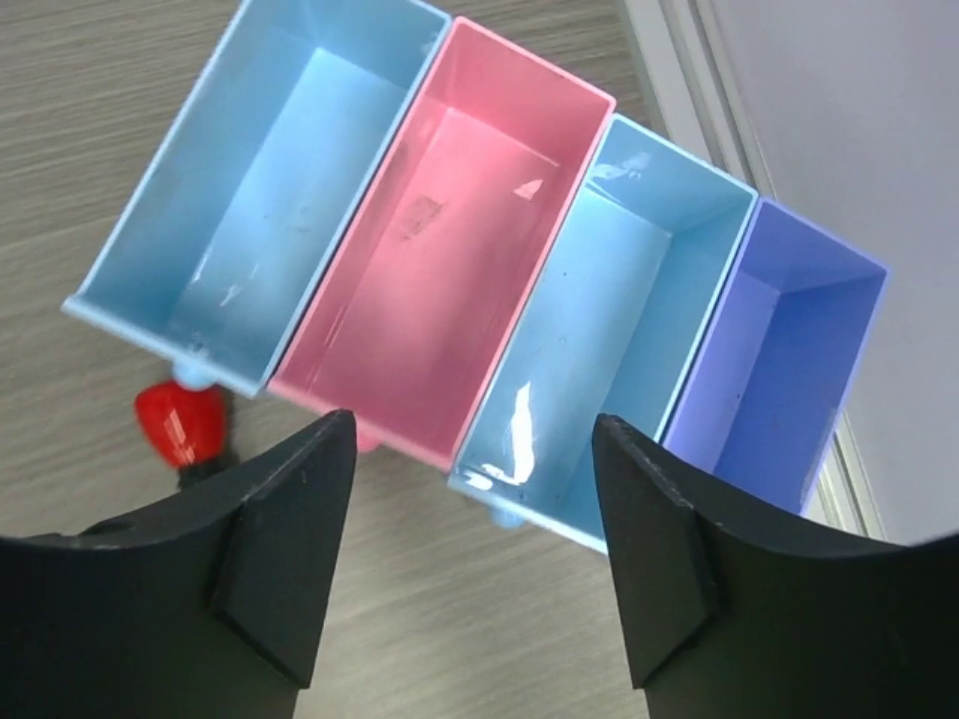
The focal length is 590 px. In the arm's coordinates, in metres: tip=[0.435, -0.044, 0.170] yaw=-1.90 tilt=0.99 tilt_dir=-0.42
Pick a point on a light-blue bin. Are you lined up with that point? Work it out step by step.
Light-blue bin: at (618, 313)
Spot straight below the gripper: (439, 426)
Error right in the picture: about 0.096 m
Error up in the picture: about 0.060 m
Picture right, in the arm's axes = (cos(yaw), sin(yaw)) = (cos(-1.90), sin(-1.90)) = (-0.323, -0.946)
Picture up, in the arm's axes = (-sin(yaw), cos(yaw)) = (0.946, -0.323)
Move = error right * picture right + error up * picture up = 0.096 * (-0.323, -0.946) + 0.060 * (0.946, -0.323) = (0.026, -0.110) m
New position = tip + move = (0.435, -0.044) + (0.026, -0.110) = (0.461, -0.154) m
Distance to move = sqrt(0.026^2 + (-0.110)^2) = 0.113 m
Lined up (within 0.02 m)? 0.113 >= 0.02, so no
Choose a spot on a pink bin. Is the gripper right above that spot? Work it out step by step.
Pink bin: at (408, 322)
Spot straight below the gripper: (439, 426)
Error right in the picture: about -0.015 m
Error up in the picture: about 0.051 m
Picture right, in the arm's axes = (cos(yaw), sin(yaw)) = (cos(-1.90), sin(-1.90)) = (-0.323, -0.946)
Picture up, in the arm's axes = (-sin(yaw), cos(yaw)) = (0.946, -0.323)
Move = error right * picture right + error up * picture up = -0.015 * (-0.323, -0.946) + 0.051 * (0.946, -0.323) = (0.053, -0.002) m
New position = tip + move = (0.435, -0.044) + (0.053, -0.002) = (0.488, -0.046) m
Distance to move = sqrt(0.053^2 + (-0.002)^2) = 0.053 m
Lined up (within 0.02 m)? 0.053 >= 0.02, so no
